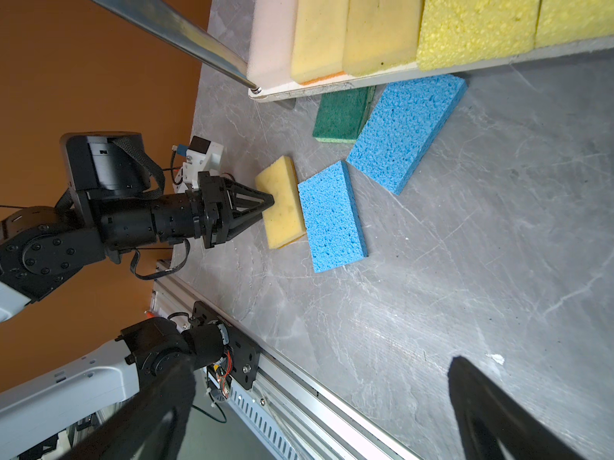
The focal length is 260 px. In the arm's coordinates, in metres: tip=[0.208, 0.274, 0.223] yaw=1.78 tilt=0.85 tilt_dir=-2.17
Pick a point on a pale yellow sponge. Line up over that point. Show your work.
Pale yellow sponge: at (471, 31)
Spot straight below the gripper: (446, 294)
Offset right in the image ~ 0.043 m
Offset up in the image ~ 0.190 m
Image right, in the arm's axes = (cos(yaw), sin(yaw)) = (cos(1.78), sin(1.78)) = (-0.208, 0.978)
Image up, in the arm's axes = (-sin(yaw), cos(yaw)) = (-0.978, -0.208)
Move = offset right * image right + offset up * image up = 0.043 * (-0.208, 0.978) + 0.190 * (-0.978, -0.208) = (-0.195, 0.003) m
Goal = tip + move = (0.208, 0.274) + (-0.195, 0.003) = (0.013, 0.277) m
Distance to move = sqrt((-0.195)**2 + 0.003**2) = 0.195 m
Lined up before moving (within 0.02 m)? 0.195 >= 0.02, so no
